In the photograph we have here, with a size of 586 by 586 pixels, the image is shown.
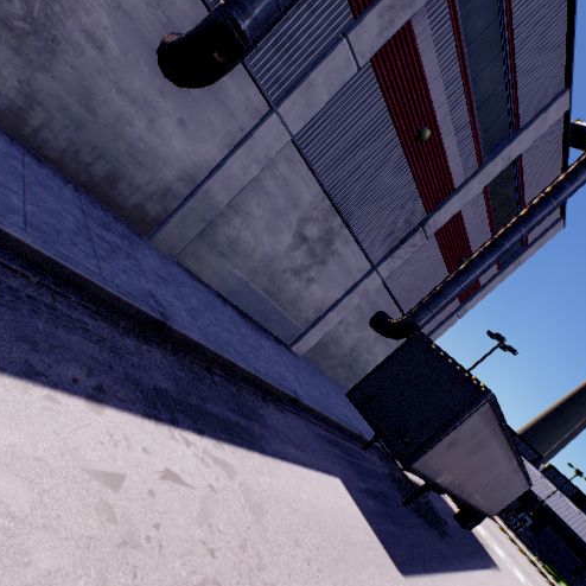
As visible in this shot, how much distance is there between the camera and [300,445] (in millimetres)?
8406

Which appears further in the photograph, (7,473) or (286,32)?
(286,32)

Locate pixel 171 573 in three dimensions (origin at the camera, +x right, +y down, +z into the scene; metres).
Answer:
(-1.05, 2.42, 3.05)

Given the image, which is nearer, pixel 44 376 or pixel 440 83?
pixel 44 376

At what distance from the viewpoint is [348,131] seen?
39.8 feet

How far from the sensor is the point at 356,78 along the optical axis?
11333 millimetres

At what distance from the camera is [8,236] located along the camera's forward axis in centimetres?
478

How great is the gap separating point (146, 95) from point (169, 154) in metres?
1.38

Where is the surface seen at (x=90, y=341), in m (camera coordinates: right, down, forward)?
(-2.69, 0.64, 4.84)

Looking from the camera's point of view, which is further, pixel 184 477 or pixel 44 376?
pixel 184 477

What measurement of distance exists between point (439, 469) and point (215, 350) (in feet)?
24.9

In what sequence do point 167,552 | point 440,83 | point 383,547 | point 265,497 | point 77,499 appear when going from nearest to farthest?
point 77,499, point 167,552, point 265,497, point 383,547, point 440,83

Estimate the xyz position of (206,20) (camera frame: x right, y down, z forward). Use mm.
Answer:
(-1655, -5111, 7473)

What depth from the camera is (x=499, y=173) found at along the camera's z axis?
17.3m

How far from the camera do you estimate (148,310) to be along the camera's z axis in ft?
21.3

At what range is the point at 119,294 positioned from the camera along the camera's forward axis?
601 centimetres

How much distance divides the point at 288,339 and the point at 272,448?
369 inches

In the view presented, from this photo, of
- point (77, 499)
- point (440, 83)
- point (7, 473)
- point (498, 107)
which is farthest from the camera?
point (498, 107)

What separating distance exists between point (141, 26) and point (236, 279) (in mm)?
7162

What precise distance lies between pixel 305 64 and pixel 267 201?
3664 mm

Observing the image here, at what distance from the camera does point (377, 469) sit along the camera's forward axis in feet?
42.9

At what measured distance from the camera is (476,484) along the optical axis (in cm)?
1400

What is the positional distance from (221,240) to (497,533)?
117 feet
